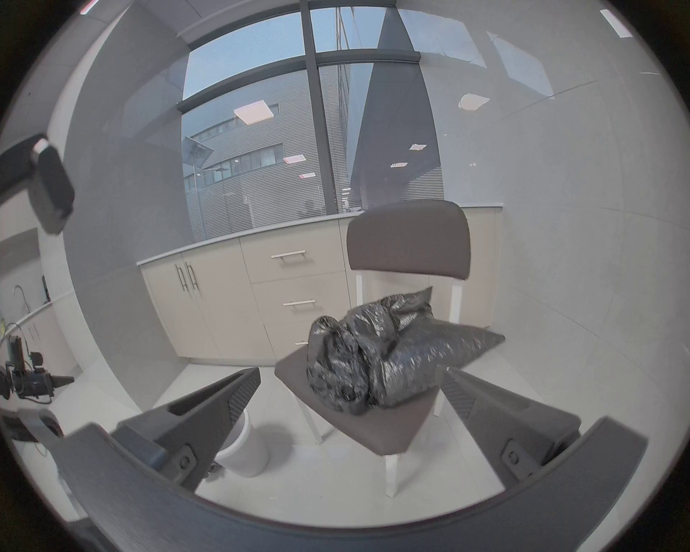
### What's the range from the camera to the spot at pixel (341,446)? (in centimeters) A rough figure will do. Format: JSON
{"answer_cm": 55}

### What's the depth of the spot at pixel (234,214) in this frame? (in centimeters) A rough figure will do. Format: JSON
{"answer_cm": 122}

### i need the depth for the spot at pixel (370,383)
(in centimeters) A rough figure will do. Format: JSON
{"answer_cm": 32}

